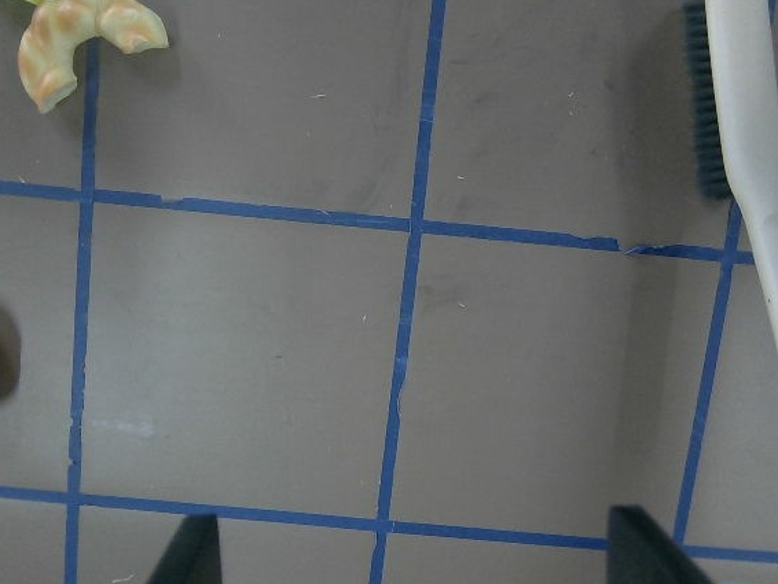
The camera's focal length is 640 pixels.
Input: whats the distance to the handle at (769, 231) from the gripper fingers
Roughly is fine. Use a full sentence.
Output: From the end effector fingertips to the handle at (769, 231) it is 369 millimetres.
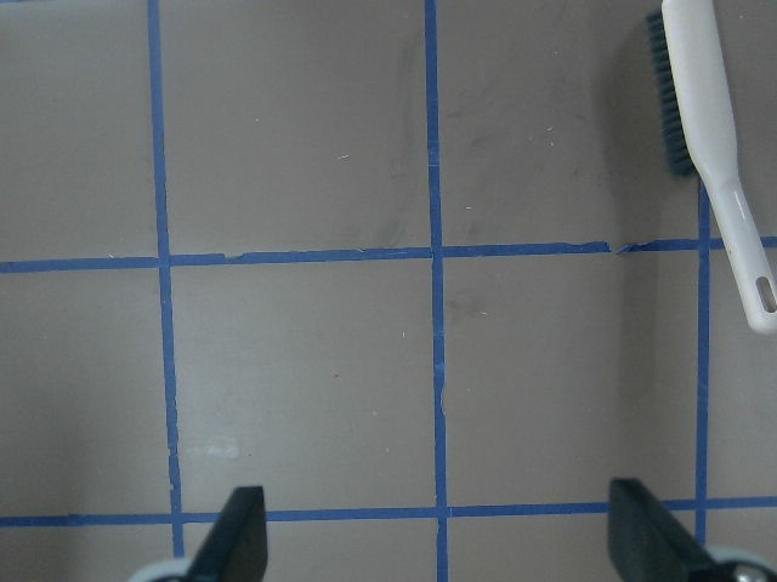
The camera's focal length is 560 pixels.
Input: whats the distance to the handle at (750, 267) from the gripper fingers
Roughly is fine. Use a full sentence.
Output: From the end effector fingertips to the handle at (750, 267) it is 373 millimetres.
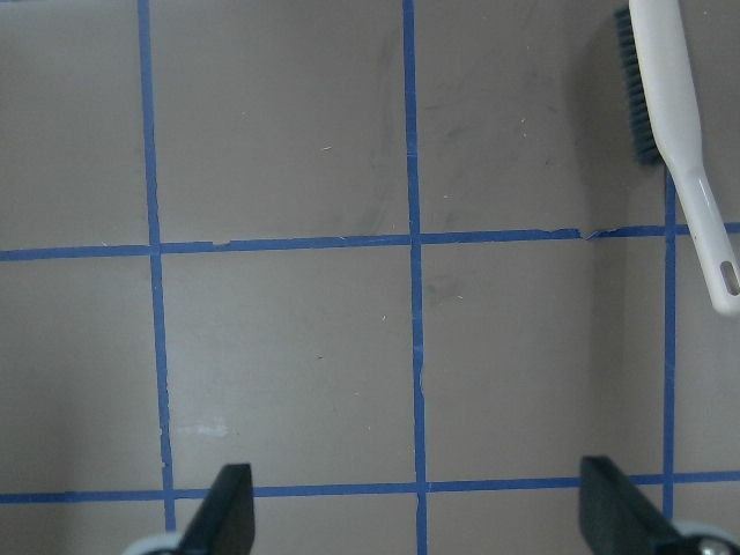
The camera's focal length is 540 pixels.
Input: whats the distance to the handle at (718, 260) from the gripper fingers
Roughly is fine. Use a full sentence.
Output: From the end effector fingertips to the handle at (718, 260) it is 371 millimetres.
